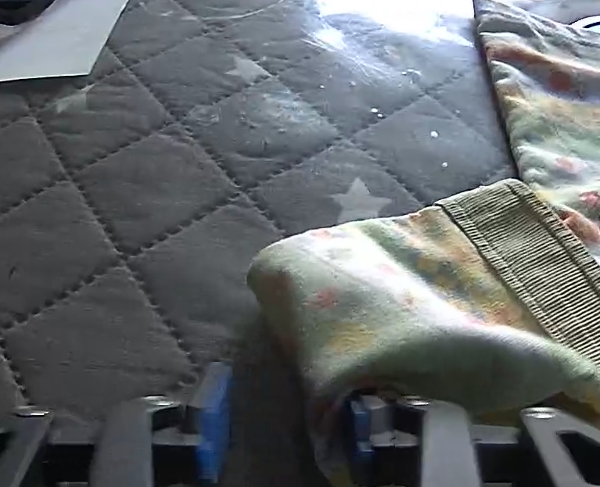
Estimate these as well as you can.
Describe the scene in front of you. Your gripper is at the bottom of the view, over a grey quilted surface with pale star shapes on it. A folded, multicoloured patterned cloth with a ribbed band lies on the right, partly at one of the gripper's fingers. A white sheet is at the top left, and bright light reflects off the surface near the top.
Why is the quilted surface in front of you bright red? It isn't red; the quilted surface is grey.
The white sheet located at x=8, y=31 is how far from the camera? 30.5 cm
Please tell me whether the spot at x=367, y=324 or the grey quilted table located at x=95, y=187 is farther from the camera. the grey quilted table located at x=95, y=187
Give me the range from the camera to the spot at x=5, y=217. 21.8 cm
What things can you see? Patterned cloth, grey quilted surface, white sheet, gripper fingers.
